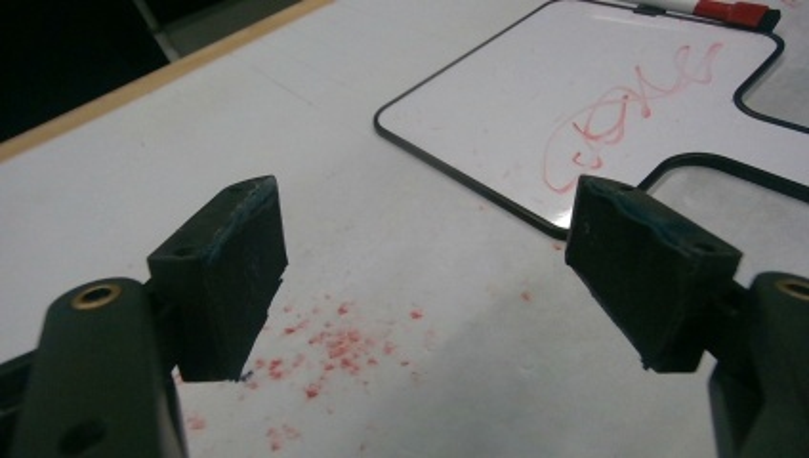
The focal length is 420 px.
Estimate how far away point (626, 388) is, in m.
0.139
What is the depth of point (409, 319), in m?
0.170
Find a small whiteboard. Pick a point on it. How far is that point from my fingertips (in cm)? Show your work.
Where the fingertips would meet: pixel (423, 211), depth ≈ 10.8 cm
Small whiteboard: pixel (600, 90), depth ≈ 24.2 cm
Forward = object depth - fingertip depth = 24.2 - 10.8 = 13.4 cm
Right of the fingertips ≈ 11.0 cm
Down from the fingertips ≈ -7.7 cm
Straight-line distance = sqrt(forward^2 + right^2 + down^2) = sqrt(13.4^2 + 11.0^2 + (-7.7)^2) = 19.0 cm
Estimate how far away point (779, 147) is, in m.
0.189
